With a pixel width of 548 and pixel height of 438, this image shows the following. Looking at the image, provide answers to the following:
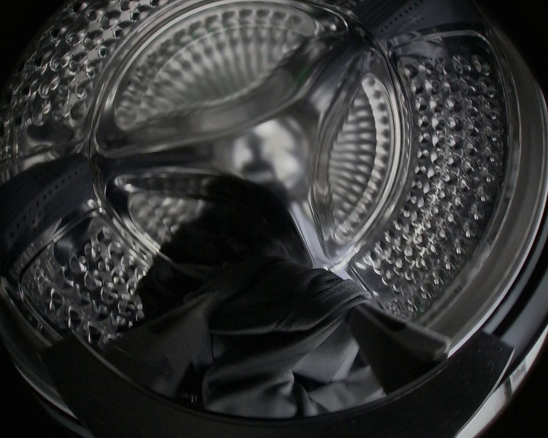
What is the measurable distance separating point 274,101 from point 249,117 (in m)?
0.03

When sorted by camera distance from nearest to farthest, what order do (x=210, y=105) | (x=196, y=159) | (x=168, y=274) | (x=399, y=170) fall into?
(x=210, y=105) → (x=196, y=159) → (x=168, y=274) → (x=399, y=170)

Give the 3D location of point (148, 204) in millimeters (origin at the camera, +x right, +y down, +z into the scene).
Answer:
(-188, -22, 180)

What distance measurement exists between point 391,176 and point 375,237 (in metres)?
0.12

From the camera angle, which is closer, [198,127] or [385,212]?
[198,127]

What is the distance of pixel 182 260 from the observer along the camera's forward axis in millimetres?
218

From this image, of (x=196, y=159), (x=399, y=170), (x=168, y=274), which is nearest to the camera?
(x=196, y=159)

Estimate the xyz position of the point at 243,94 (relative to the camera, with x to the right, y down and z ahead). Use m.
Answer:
(-0.032, -0.127, 0.122)

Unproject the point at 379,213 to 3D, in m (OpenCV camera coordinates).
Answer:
(0.204, -0.011, 0.250)

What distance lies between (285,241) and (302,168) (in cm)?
11.1

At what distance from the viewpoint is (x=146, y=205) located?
0.591ft

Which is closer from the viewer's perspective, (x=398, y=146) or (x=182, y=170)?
(x=182, y=170)

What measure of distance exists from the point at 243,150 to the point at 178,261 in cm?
19.7

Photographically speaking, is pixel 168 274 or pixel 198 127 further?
pixel 168 274

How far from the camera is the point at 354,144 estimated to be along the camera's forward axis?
0.597ft

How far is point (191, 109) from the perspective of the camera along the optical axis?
0.12 metres

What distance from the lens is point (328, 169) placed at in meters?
0.18

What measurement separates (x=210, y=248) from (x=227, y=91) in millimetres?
224

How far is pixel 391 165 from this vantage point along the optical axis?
0.687 feet

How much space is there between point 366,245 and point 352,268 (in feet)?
0.18

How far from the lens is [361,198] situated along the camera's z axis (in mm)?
241

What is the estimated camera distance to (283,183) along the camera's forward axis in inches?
6.91

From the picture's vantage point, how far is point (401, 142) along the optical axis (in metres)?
0.19
